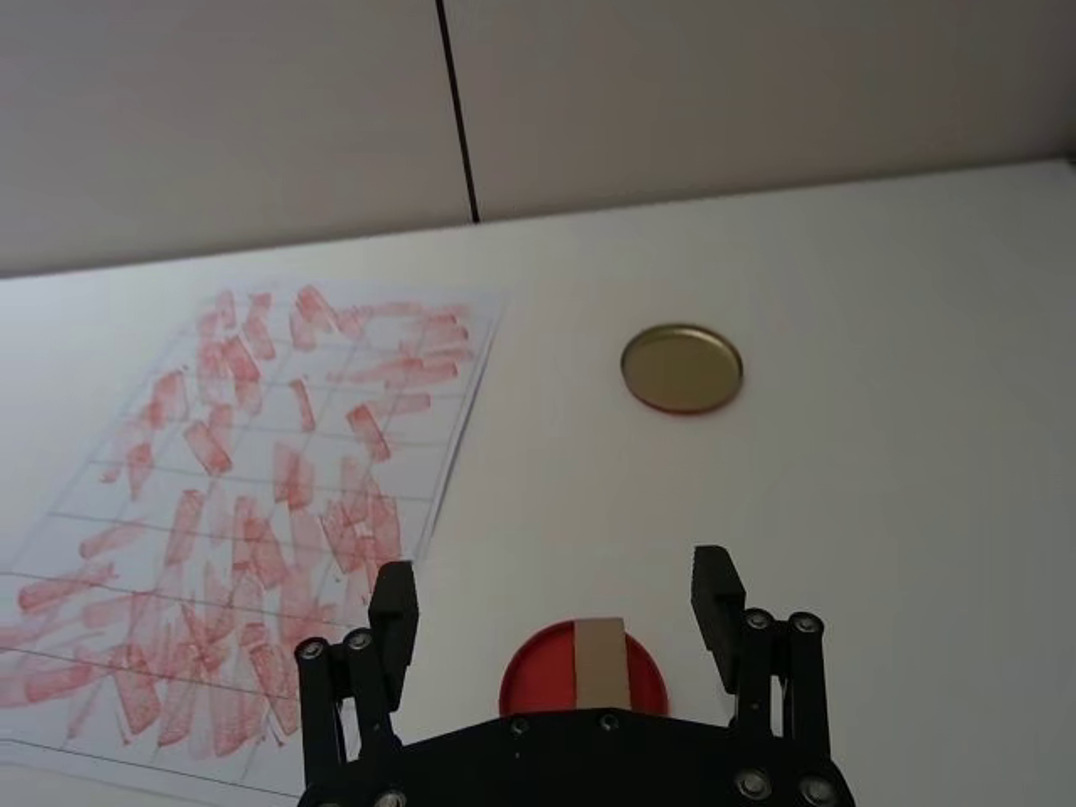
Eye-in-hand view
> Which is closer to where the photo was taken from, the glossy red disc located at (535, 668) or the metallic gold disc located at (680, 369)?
the glossy red disc
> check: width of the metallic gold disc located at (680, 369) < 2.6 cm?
no
